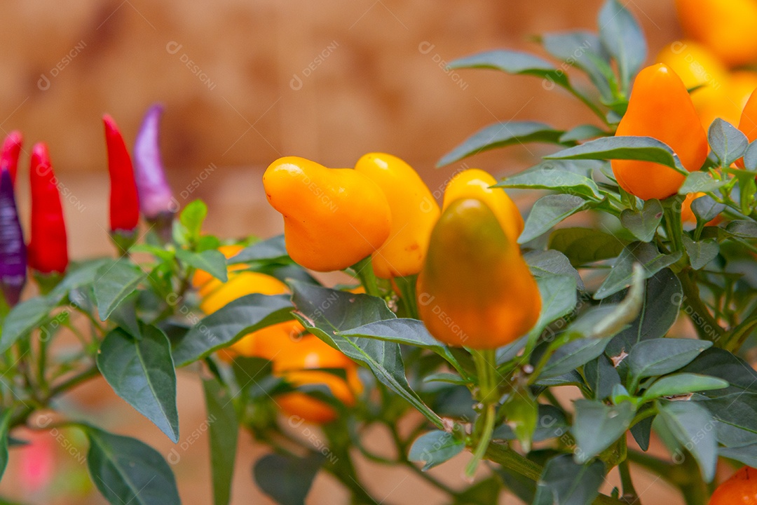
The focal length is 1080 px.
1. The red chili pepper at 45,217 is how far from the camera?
10.6 in
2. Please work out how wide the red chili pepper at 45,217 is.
0.3 in
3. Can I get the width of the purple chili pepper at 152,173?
0.3 in
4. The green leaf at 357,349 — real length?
1.7 in
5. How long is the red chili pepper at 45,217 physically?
1.3 in
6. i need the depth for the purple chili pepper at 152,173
11.2 in
